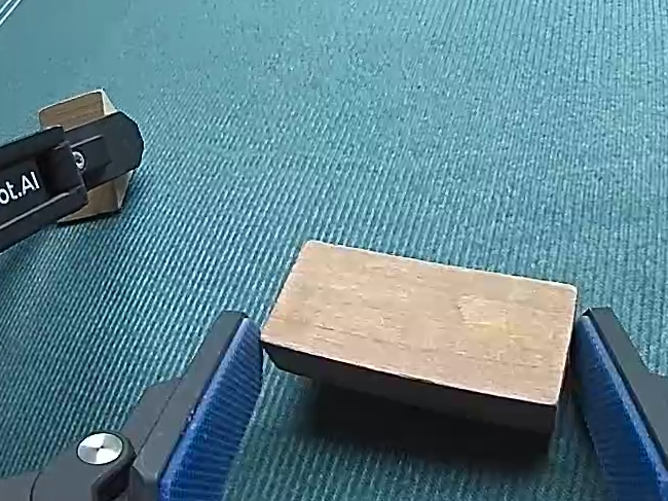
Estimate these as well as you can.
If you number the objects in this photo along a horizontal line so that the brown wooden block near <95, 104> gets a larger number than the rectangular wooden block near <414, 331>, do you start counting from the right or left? right
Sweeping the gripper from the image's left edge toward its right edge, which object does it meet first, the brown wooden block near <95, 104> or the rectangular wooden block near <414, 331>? the brown wooden block
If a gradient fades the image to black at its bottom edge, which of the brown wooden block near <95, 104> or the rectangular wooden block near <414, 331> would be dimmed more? the rectangular wooden block
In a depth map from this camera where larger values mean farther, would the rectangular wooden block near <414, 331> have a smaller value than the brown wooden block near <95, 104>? yes
